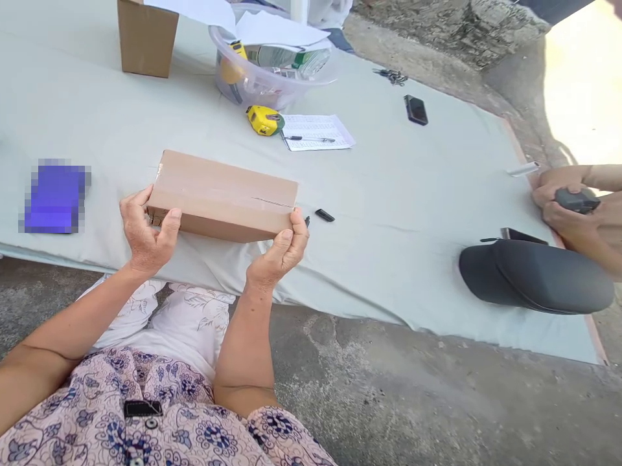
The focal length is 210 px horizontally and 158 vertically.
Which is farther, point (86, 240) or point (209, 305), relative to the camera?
point (209, 305)

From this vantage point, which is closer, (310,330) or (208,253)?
(208,253)

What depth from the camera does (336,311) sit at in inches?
20.78

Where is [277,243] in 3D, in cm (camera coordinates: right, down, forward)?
(-3.9, 2.0, 30.0)

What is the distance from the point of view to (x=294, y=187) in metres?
0.343

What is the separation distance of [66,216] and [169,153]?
0.234 m

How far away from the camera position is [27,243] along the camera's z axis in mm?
164

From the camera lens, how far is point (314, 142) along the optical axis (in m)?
0.642

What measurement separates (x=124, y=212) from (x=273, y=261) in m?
0.213

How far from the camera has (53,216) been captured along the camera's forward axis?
7.81 inches

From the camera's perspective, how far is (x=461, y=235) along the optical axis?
0.948m

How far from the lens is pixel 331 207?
1.995 ft

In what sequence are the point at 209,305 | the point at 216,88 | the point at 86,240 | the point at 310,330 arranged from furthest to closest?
the point at 310,330, the point at 216,88, the point at 209,305, the point at 86,240

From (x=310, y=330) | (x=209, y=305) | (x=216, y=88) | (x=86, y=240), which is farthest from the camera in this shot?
(x=310, y=330)

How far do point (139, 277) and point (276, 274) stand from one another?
0.612 ft

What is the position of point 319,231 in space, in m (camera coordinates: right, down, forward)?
(0.019, -0.004, 0.568)

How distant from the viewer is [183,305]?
35.5 centimetres

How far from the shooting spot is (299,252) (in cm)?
31.9

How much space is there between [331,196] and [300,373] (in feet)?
3.083

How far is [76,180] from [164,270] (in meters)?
0.263

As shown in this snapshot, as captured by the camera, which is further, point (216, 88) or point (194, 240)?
point (216, 88)

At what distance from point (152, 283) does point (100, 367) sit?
0.540ft

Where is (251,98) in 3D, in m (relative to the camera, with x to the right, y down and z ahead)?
(-0.127, -0.448, 0.528)
